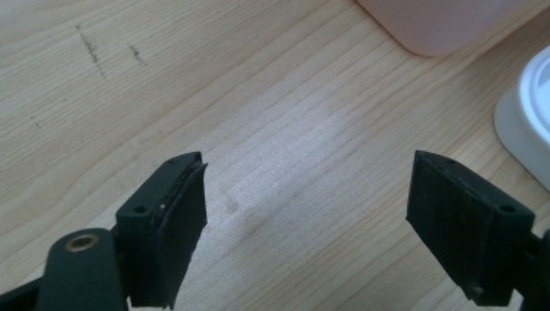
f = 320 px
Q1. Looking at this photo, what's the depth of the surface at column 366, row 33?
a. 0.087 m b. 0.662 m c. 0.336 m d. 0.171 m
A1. d.

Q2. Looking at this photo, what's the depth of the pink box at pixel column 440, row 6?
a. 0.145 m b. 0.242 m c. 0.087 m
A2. a.

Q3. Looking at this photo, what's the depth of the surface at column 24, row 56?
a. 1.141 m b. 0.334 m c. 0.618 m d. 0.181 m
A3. d.

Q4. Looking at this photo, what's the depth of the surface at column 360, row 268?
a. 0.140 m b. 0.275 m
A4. a.

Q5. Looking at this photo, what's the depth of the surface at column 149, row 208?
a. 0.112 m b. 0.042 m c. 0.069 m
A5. c.

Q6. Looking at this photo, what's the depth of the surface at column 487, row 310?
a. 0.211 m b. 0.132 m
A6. b.

